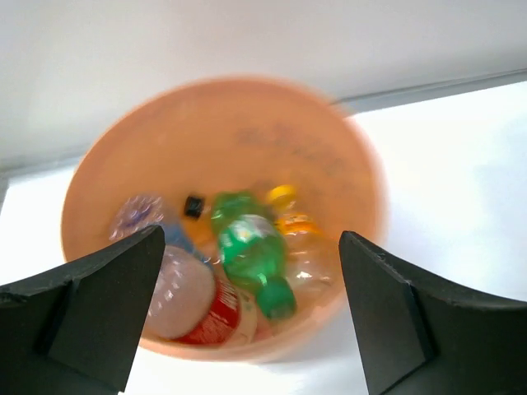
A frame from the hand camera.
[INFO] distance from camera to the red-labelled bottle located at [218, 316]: 23.8 centimetres
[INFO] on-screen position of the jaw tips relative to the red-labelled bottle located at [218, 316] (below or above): Above
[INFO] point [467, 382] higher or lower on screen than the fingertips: Lower
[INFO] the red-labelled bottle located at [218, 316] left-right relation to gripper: Left
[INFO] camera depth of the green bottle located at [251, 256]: 29.2 centimetres
